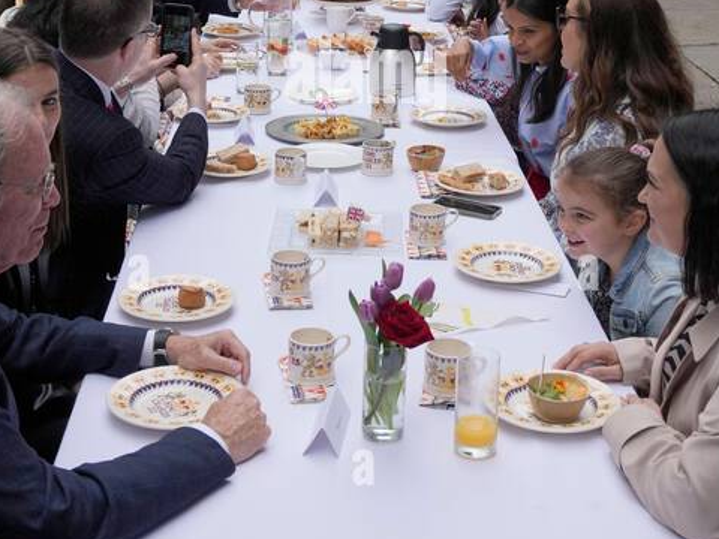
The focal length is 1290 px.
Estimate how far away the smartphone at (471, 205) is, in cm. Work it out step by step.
Opposite edges: (433, 198), (501, 212)
Physical size across the view ≈ 18.0 cm
Apparent size = √((501 - 433)² + (212 - 198)²) = 69 px
Distance = focal length · physical size / apparent size = 1290 · 18.0 / 69 = 336.5 cm
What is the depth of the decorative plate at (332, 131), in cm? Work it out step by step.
Opposite edges: (264, 128), (384, 129)
Physical size across the view ≈ 38.1 cm
Apparent size = √((384 - 264)² + (129 - 128)²) = 120 px
Distance = focal length · physical size / apparent size = 1290 · 38.1 / 120 = 409.6 cm
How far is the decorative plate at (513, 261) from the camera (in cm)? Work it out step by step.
Opposite edges: (455, 263), (560, 263)
Physical size across the view ≈ 25.0 cm
Apparent size = 560 - 455 = 105 px
Distance = focal length · physical size / apparent size = 1290 · 25.0 / 105 = 307.1 cm
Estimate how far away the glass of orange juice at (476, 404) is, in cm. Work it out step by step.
Opposite edges: (480, 350), (474, 460)
Physical size across the view ≈ 19.5 cm
Apparent size = √((480 - 474)² + (460 - 350)²) = 110 px
Distance = focal length · physical size / apparent size = 1290 · 19.5 / 110 = 228.7 cm
